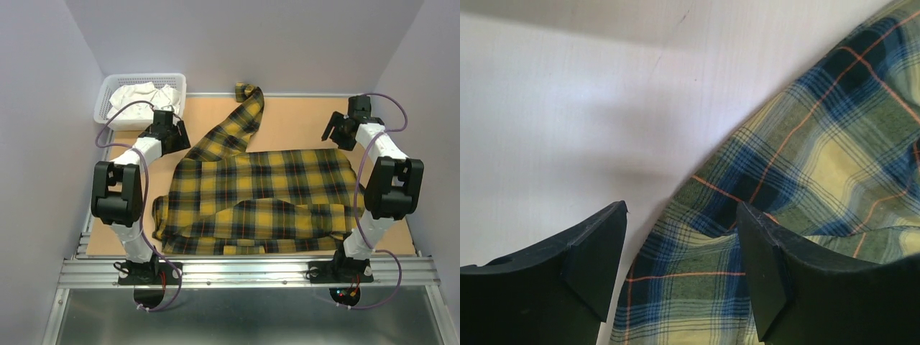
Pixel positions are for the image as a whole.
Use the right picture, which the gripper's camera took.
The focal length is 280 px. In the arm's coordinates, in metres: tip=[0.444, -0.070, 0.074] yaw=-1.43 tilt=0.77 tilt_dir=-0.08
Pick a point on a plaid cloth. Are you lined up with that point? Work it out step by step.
Plaid cloth: at (805, 165)
Going straight down, the gripper lands at: (669, 190)
Offset right in the picture ~ 0.098 m
Offset up in the picture ~ 0.015 m
Picture right, in the arm's axes = (cos(yaw), sin(yaw)) = (cos(-1.43), sin(-1.43)) = (0.140, -0.990)
Picture up, in the arm's axes = (-sin(yaw), cos(yaw)) = (0.990, 0.140)
Move = offset right * picture right + offset up * picture up = 0.098 * (0.140, -0.990) + 0.015 * (0.990, 0.140) = (0.029, -0.095) m
New position = tip + move = (0.444, -0.070) + (0.029, -0.095) = (0.473, -0.165) m
Length of the move = sqrt(0.029**2 + (-0.095)**2) = 0.099 m
Lined up (within 0.02 m)? 0.099 >= 0.02, so no
